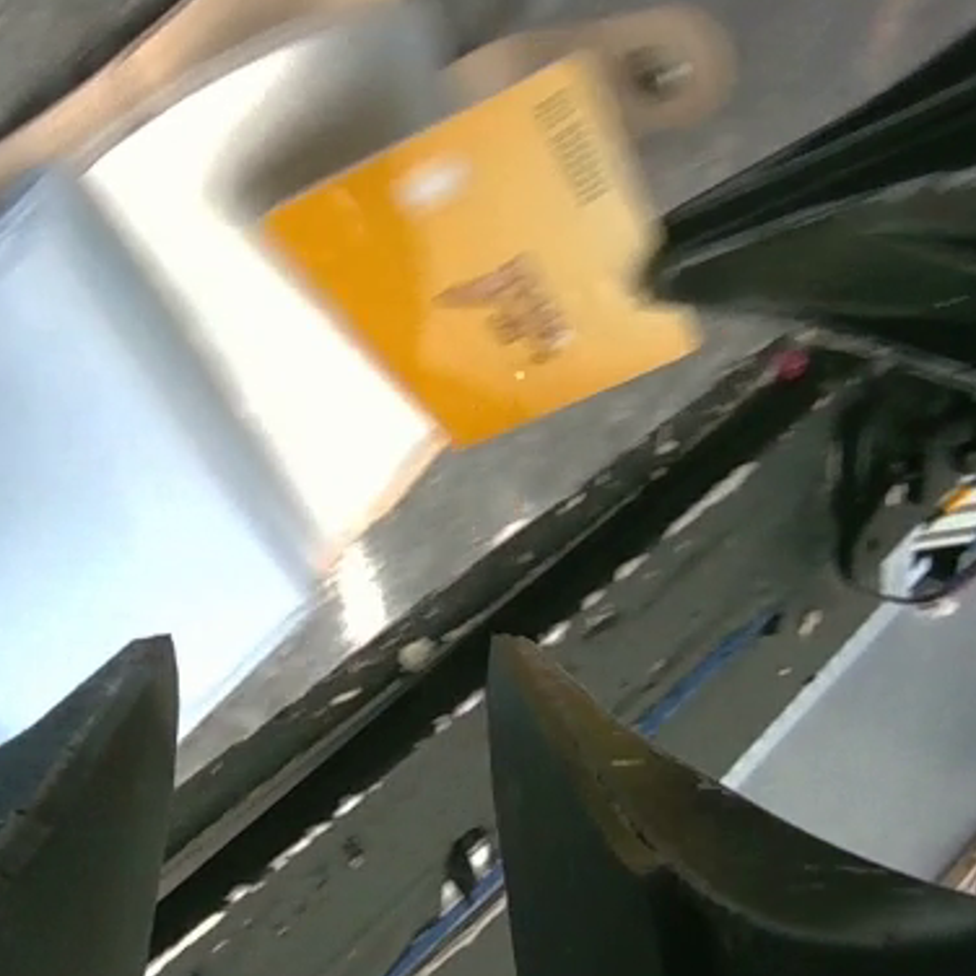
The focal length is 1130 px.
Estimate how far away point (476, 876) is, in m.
0.304
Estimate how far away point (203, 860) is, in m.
0.249
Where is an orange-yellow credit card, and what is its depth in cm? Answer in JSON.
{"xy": [468, 245], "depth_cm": 18.6}
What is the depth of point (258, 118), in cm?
18.1
